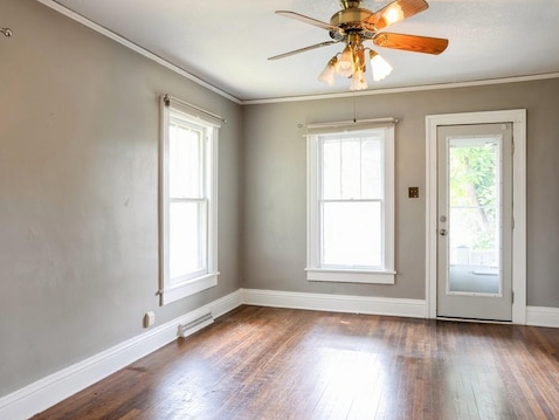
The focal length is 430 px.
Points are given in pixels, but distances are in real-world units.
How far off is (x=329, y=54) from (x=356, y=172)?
170cm

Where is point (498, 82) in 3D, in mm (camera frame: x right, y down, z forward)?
(2247, -1310, 4383)

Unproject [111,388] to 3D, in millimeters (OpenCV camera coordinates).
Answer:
(-1127, 1198, 2926)

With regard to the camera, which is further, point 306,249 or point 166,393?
point 306,249

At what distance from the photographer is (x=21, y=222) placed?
8.02 feet

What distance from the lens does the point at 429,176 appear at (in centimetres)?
460

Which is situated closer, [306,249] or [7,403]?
[7,403]

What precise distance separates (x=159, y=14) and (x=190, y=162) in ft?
5.86

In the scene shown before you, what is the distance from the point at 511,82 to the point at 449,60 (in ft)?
3.39

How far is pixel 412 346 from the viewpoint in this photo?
3769 mm

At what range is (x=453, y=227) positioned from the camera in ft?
14.9

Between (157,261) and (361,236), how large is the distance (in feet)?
7.74

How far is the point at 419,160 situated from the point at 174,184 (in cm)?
259

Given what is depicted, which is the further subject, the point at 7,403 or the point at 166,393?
the point at 166,393

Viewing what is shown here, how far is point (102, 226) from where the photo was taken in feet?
10.1

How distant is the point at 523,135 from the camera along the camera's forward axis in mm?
4323

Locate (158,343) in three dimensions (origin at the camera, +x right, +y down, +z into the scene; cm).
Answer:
(-103, 113, 370)

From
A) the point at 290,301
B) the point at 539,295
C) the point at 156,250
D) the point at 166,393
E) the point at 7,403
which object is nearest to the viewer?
the point at 7,403

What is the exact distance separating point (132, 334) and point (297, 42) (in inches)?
103

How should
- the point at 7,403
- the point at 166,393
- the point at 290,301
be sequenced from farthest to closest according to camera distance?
the point at 290,301, the point at 166,393, the point at 7,403

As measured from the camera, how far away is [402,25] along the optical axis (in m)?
3.00

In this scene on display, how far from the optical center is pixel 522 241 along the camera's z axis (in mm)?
4355

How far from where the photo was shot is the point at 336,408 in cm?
266
